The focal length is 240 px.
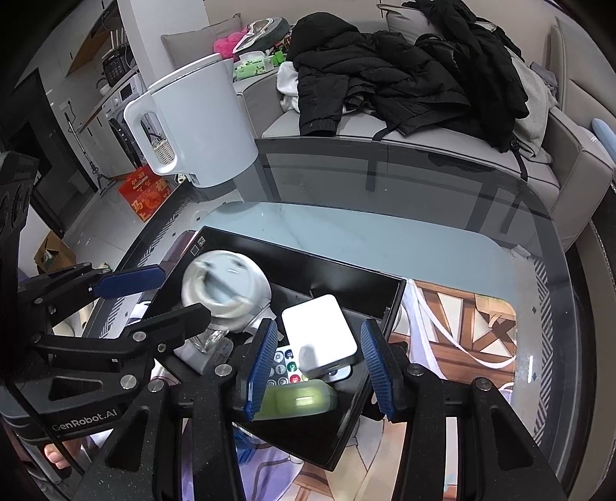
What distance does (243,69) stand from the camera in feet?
1.950

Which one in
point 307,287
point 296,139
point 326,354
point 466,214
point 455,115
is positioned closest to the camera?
point 326,354

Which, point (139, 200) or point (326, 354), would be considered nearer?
point (326, 354)

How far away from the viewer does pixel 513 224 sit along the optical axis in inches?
12.13

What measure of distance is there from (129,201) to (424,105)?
1456mm

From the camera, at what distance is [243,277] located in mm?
169

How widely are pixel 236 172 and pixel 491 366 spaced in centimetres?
44.6

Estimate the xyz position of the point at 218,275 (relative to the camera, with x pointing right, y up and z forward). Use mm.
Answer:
(-75, -6, 166)

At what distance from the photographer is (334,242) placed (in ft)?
1.187

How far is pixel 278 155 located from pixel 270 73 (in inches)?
20.99

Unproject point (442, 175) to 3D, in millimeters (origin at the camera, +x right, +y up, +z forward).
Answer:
(202, 148, 326)

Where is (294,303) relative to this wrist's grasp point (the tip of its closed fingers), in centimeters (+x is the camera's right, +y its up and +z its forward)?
(-2.3, 0.4, 8.2)

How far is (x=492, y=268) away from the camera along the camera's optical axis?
0.937ft

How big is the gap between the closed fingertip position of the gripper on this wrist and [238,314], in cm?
6.5

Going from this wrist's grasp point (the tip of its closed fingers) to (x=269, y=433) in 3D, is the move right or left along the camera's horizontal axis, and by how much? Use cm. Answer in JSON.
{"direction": "left", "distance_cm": 2.8}

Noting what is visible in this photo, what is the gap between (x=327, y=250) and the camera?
0.355 metres

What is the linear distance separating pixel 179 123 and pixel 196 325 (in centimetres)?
33.3

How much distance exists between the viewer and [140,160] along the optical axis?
1028mm

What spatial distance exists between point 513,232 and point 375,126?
0.465 metres

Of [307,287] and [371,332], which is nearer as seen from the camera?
[371,332]

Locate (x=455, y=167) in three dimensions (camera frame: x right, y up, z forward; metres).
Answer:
(0.228, 0.165, 0.322)

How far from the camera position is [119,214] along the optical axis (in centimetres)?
131.9

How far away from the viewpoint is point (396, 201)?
0.388 m

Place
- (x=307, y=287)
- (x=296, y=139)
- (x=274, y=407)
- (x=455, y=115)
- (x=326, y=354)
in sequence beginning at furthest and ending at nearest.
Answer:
(x=455, y=115)
(x=296, y=139)
(x=307, y=287)
(x=326, y=354)
(x=274, y=407)

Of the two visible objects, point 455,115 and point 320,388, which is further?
point 455,115

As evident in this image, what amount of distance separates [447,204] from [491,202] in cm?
8.5

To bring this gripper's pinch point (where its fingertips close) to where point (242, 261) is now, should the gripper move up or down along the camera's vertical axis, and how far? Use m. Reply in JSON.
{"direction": "up", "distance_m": 0.041}
